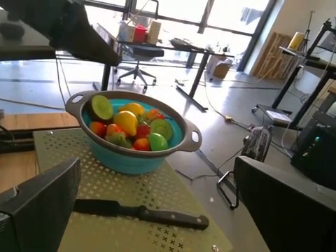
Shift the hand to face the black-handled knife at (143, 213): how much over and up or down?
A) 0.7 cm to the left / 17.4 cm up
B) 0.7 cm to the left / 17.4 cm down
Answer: B
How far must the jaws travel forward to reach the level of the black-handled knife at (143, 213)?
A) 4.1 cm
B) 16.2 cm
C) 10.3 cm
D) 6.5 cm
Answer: B
